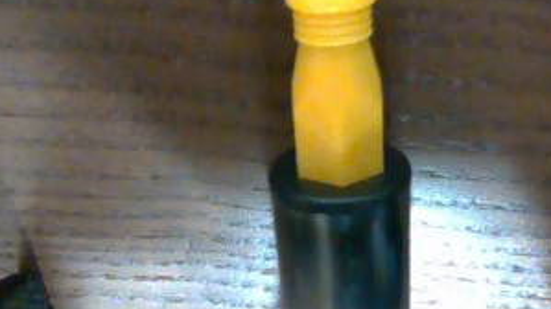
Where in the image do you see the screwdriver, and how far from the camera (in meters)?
(334, 100), 0.071 meters

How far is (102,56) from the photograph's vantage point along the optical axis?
0.083 metres

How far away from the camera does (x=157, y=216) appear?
9.4cm

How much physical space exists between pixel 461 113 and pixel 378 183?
21 mm

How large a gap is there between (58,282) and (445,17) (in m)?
0.073

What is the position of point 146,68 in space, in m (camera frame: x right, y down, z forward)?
(-0.018, -0.012, 0.084)

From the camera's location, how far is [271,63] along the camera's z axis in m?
0.082

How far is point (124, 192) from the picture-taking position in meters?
0.092

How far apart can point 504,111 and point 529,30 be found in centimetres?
1.3

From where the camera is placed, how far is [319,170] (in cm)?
7.5

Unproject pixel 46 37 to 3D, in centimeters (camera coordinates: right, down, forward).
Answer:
(-3.1, -1.6, 8.2)

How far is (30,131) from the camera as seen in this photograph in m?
0.088

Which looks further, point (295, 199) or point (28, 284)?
point (28, 284)

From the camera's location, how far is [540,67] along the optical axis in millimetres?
81

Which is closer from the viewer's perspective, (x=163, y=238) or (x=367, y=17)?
(x=367, y=17)

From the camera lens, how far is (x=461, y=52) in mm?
81

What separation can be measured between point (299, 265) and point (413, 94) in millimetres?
29
